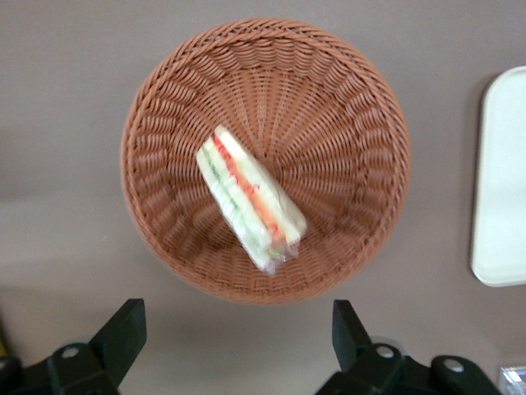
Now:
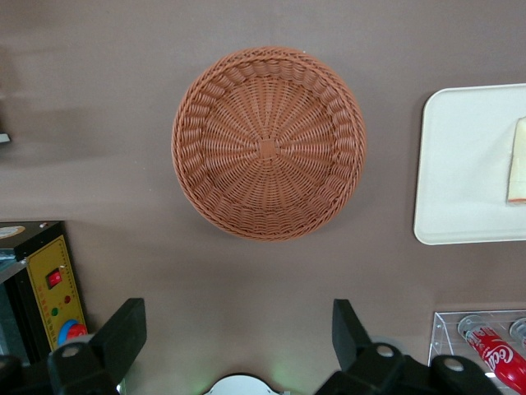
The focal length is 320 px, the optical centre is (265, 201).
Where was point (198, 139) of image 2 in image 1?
[163, 165]
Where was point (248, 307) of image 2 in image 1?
[253, 380]
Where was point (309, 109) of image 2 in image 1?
[320, 110]
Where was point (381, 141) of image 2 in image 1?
[423, 148]
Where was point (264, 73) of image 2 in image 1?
[251, 63]
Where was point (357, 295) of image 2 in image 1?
hidden
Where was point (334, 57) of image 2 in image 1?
[352, 33]
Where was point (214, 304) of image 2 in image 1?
[206, 380]
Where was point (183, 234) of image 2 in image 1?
[156, 293]
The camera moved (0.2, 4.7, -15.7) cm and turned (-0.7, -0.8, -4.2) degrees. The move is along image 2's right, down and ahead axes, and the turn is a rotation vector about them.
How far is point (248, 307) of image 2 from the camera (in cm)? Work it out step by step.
In image 1: (253, 380)
Lens distortion: small
Corrected for the turn = (253, 380) rotated by (0.7, 0.8, 4.2) degrees = (245, 374)
Shift in y = 374 - 307 = 67 px
Pixels from centre = 374 - 201 = 173 px
Depth = (focal length * move down - pixels from centre * move ahead) / shift = (320 * 4.7 - 173 * (-15.7)) / 67 = (1504 - (-2716.1)) / 67 = 4220.1 / 67 = 63.0 cm
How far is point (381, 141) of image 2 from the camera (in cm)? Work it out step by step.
In image 1: (423, 148)
Lens distortion: small
Corrected for the turn = (423, 148) rotated by (0.7, 0.8, 4.2) degrees = (433, 156)
Shift in x = 433 - 381 = 52 px
Pixels from centre = 433 - 265 = 168 px
Depth = (focal length * move right - pixels from centre * move ahead) / shift = (320 * 0.2 - 168 * (-15.7)) / 52 = (64 - (-2637.6)) / 52 = 2701.6 / 52 = 52.0 cm
